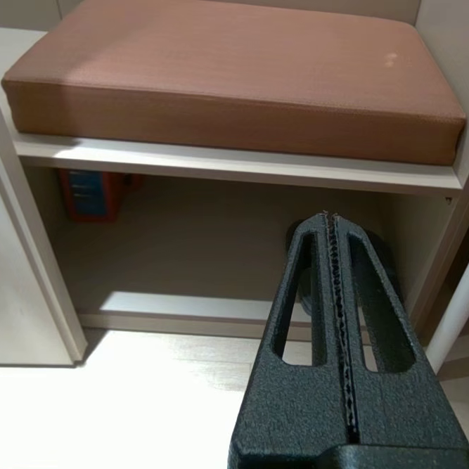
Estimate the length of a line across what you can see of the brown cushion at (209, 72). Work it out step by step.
True size ~ 65.7 cm
Endpoints: (19, 58), (452, 92)
Size in the image = sqrt((452 - 19)**2 + (92 - 58)**2) = 434 px
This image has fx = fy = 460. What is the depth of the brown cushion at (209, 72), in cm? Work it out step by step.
Distance = focal length * true size / size in the image = 460 * 65.7 / 434 = 69.6 cm
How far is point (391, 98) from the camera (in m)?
0.68
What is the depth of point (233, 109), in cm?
66.0
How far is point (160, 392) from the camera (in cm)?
86.2
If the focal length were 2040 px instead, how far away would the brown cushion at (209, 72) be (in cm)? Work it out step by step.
Distance = focal length * true size / size in the image = 2040 * 65.7 / 434 = 308.8 cm
